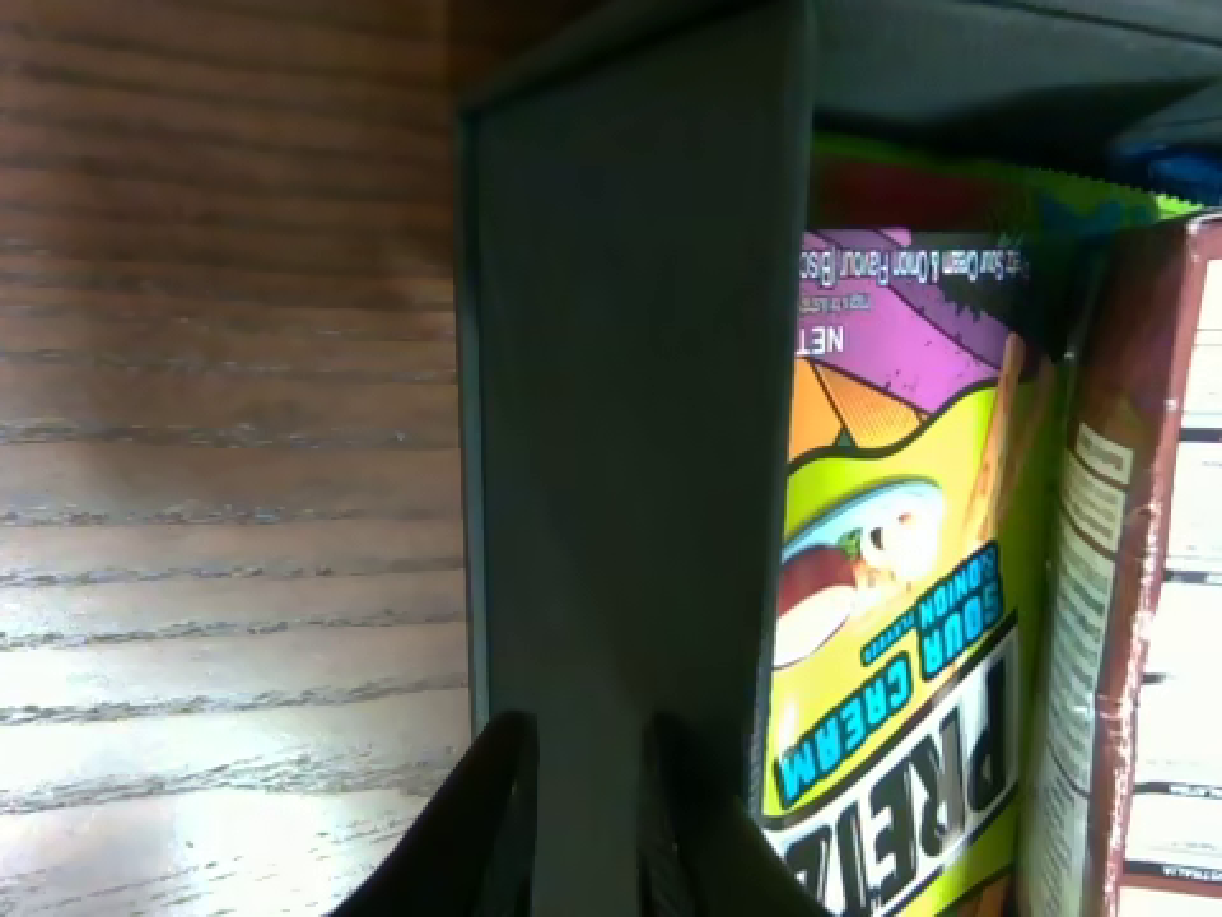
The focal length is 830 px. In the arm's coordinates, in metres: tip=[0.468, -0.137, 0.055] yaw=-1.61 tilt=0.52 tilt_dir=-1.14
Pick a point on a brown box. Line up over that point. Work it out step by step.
Brown box: at (1218, 584)
Spot straight below the gripper: (424, 573)
Offset right in the picture ≈ 0.119 m
Offset up in the picture ≈ 0.002 m
Picture right, in the arm's axes = (cos(yaw), sin(yaw)) = (cos(-1.61), sin(-1.61)) = (-0.039, -0.999)
Picture up, in the arm's axes = (-sin(yaw), cos(yaw)) = (0.999, -0.039)
Move = offset right · picture right + offset up · picture up = 0.119 · (-0.039, -0.999) + 0.002 · (0.999, -0.039) = (-0.003, -0.119) m
Goal = tip + move = (0.468, -0.137) + (-0.003, -0.119) = (0.465, -0.256) m
Length of the move = √((-0.003)² + (-0.119)²) = 0.119 m
Lined up to begin with (within 0.02 m)? 0.119 ≥ 0.02, so no
